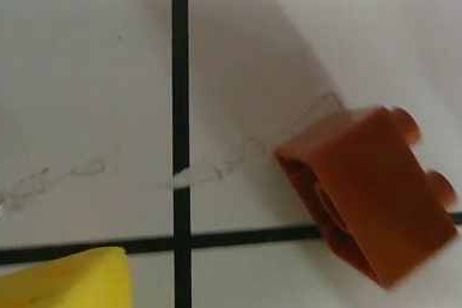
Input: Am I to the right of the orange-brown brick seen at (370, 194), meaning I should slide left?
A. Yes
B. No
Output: B
